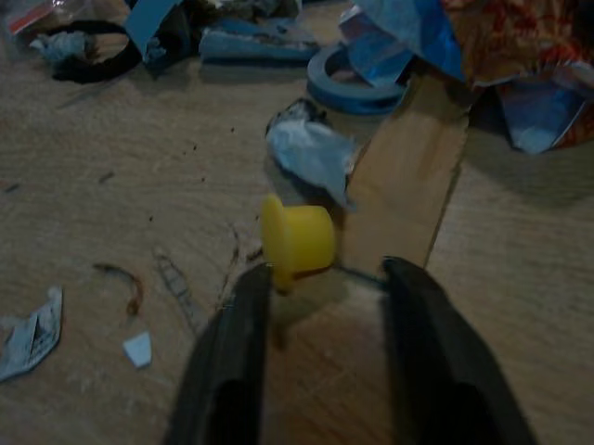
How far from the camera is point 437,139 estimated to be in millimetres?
148

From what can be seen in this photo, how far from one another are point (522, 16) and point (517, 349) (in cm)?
11.3

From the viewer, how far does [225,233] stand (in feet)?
0.454

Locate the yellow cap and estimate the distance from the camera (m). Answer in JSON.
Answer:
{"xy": [295, 235], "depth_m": 0.110}

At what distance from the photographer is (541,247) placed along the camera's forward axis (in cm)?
11.6

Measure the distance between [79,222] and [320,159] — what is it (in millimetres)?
101

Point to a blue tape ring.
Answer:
(353, 87)

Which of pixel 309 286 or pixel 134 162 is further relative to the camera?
pixel 134 162

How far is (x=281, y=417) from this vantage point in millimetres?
97

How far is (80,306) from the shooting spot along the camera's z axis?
4.99 inches

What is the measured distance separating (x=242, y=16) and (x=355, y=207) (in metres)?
0.170

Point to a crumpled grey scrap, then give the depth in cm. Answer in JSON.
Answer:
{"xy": [311, 153], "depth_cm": 12.9}

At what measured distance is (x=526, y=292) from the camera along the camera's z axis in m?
0.107

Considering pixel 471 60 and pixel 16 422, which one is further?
pixel 471 60

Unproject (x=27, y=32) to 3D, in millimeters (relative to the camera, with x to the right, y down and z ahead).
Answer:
(-202, -145, 285)

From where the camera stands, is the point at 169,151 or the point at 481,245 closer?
the point at 481,245

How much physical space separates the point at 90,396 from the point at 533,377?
118 millimetres

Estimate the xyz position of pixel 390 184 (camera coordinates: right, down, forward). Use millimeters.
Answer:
(34, -14, 136)

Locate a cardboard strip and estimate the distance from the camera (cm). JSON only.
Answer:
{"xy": [408, 176], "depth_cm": 13.8}

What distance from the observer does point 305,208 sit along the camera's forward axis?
0.119 meters

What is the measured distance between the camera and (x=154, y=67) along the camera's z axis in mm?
238
